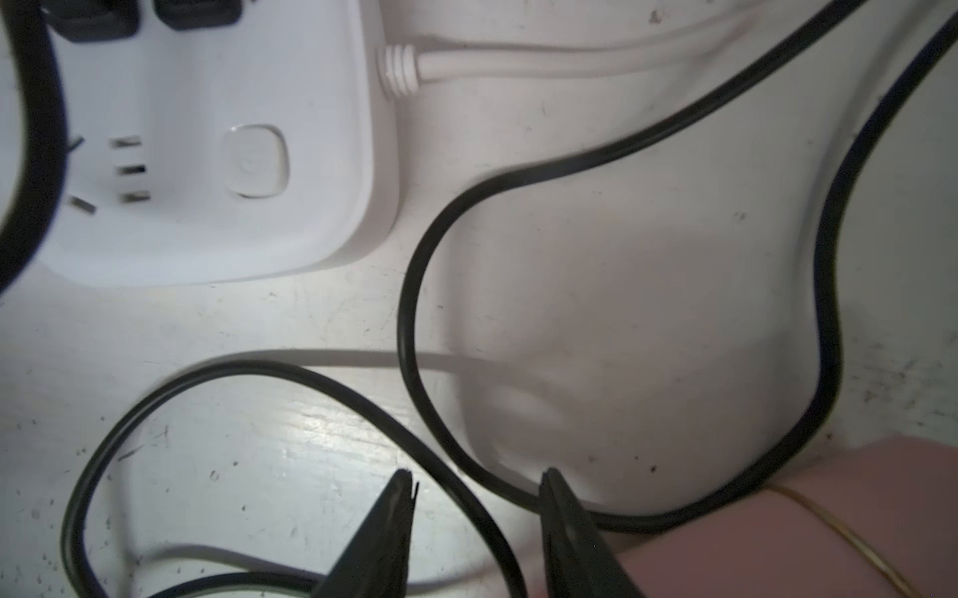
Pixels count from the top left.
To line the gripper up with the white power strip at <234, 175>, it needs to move 2.4 inches left.
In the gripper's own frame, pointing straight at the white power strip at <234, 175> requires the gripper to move up.
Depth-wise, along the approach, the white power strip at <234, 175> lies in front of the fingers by 0.9 inches.
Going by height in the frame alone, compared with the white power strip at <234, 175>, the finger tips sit lower.
